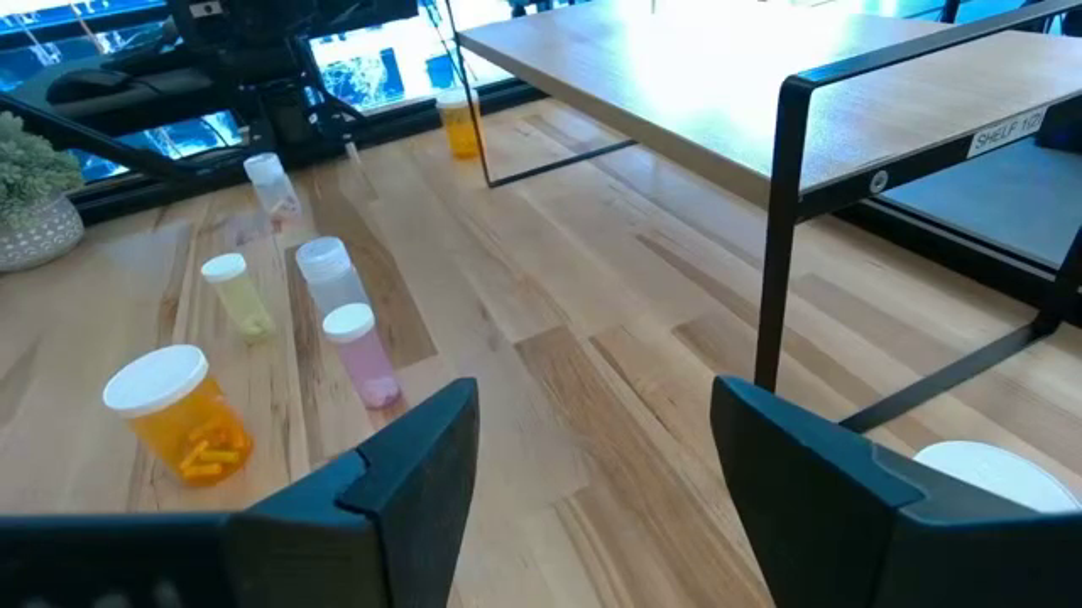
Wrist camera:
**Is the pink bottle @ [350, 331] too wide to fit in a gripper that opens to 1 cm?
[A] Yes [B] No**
A

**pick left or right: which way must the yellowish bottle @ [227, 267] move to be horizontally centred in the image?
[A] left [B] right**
B

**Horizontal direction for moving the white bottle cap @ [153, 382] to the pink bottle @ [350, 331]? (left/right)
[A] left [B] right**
B

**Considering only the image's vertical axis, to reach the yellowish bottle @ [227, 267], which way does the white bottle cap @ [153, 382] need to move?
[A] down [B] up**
B

